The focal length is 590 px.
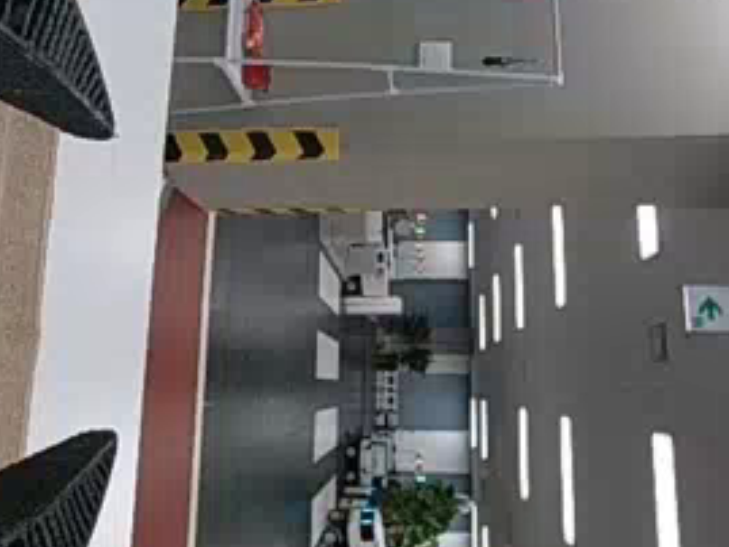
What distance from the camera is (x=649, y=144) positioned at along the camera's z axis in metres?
2.170

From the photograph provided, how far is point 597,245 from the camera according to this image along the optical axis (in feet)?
17.233

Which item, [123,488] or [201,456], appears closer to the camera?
[123,488]

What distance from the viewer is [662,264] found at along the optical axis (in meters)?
3.860

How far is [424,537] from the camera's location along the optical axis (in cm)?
837.9

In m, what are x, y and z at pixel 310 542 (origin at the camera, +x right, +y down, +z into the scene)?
(-0.592, 2.940, 6.332)

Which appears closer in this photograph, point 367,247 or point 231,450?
point 231,450

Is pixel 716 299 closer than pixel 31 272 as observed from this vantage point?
No

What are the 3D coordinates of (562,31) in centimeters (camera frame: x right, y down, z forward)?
(73.6, -90.5, 221.9)

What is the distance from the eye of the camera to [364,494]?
29.566ft

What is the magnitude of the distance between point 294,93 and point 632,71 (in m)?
1.247

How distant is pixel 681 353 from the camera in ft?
11.729

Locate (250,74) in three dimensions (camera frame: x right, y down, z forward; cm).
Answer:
(-40.9, -71.4, 210.6)

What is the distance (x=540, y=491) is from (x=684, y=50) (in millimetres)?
6273

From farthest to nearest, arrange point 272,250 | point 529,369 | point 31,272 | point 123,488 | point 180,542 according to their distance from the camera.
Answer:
point 529,369
point 272,250
point 180,542
point 123,488
point 31,272

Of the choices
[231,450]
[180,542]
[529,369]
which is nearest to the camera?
[180,542]

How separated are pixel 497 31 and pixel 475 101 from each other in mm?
307

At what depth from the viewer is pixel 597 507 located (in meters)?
5.073

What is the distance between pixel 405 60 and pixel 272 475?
345.6 centimetres

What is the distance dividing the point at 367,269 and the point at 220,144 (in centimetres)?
682.6

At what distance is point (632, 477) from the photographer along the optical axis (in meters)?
4.294

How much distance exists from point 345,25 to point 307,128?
0.455 metres

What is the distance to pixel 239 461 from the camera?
12.245 ft
